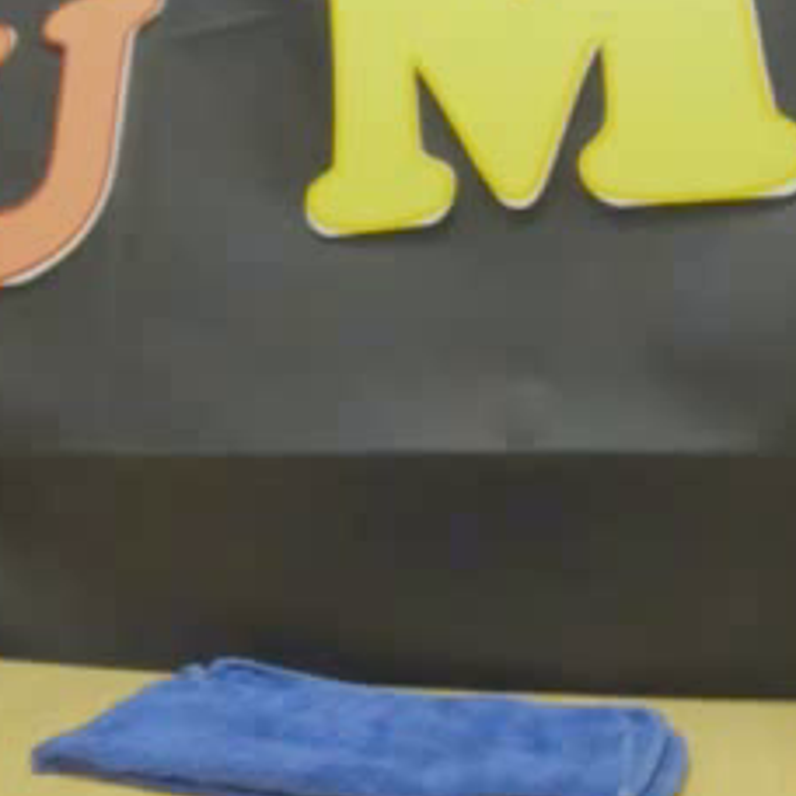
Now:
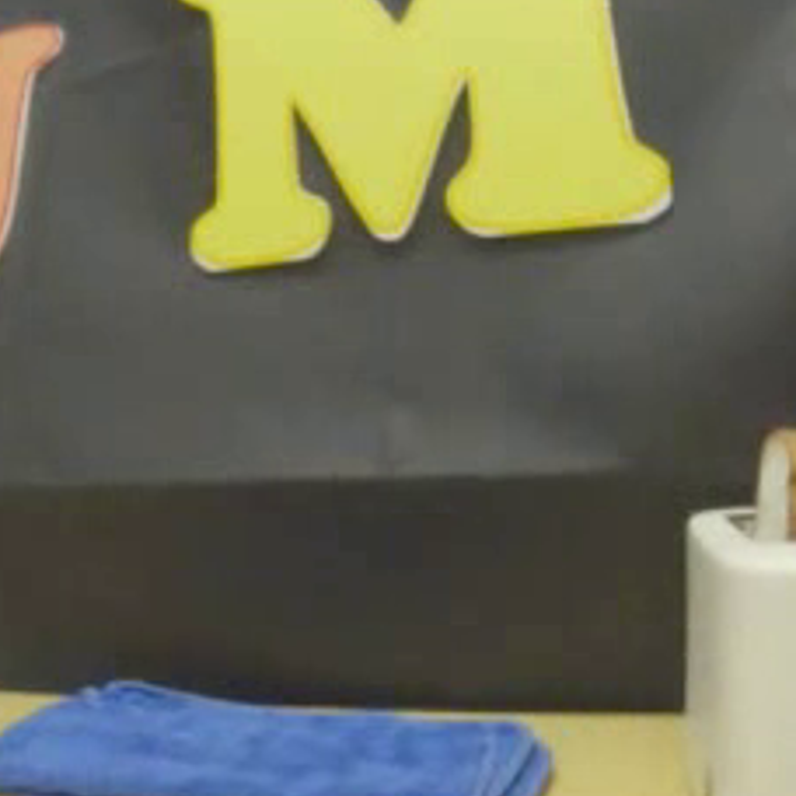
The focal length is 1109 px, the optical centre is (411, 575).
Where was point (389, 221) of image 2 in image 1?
[518, 189]
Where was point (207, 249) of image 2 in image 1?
[324, 213]
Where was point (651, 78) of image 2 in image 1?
[791, 50]
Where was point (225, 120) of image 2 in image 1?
[343, 82]
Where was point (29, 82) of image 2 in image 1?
[130, 40]
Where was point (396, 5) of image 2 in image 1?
out of view
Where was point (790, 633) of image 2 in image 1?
out of view
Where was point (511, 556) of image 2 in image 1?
[642, 537]
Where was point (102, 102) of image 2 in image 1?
[209, 62]
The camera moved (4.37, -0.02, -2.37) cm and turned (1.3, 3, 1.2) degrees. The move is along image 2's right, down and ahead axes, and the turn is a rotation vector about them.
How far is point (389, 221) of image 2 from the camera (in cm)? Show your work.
Same point in image 1: (518, 189)
Lens distortion: too large to triangulate
Depth ≈ 72.7 cm
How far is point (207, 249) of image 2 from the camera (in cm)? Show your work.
Same point in image 1: (324, 213)
Lens distortion: too large to triangulate
Depth ≈ 79.1 cm
